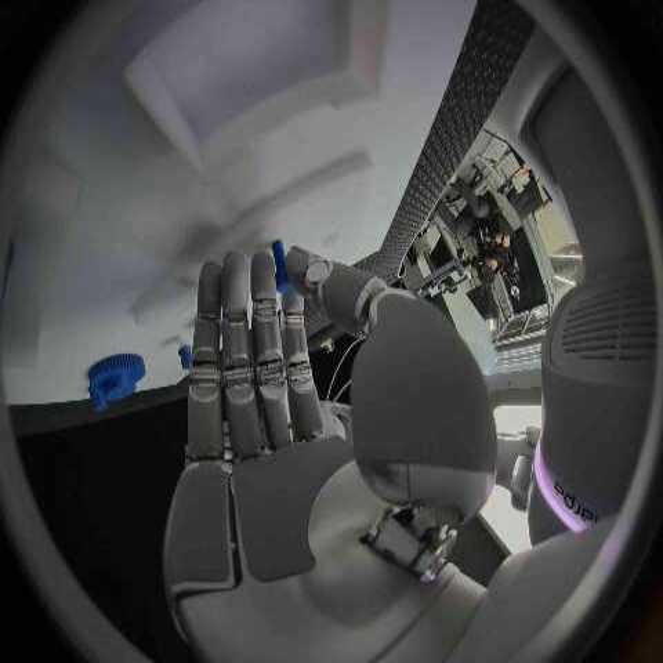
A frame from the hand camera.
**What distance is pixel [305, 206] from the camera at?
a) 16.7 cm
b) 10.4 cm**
b

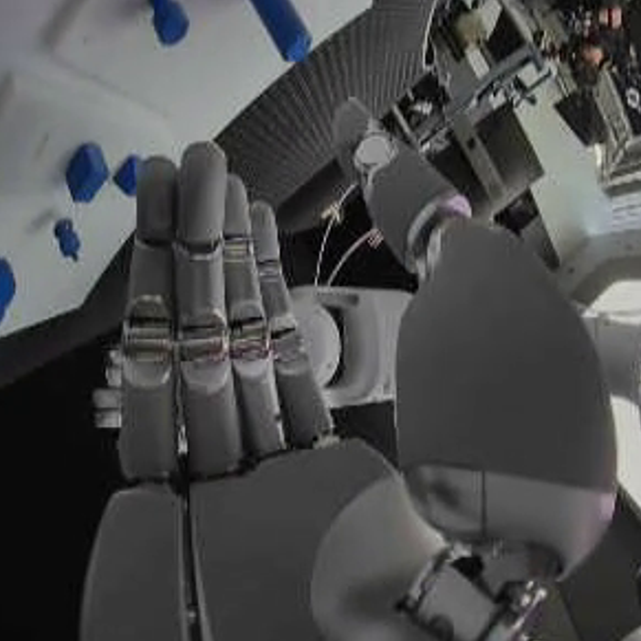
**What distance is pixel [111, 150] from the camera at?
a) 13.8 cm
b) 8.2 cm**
a

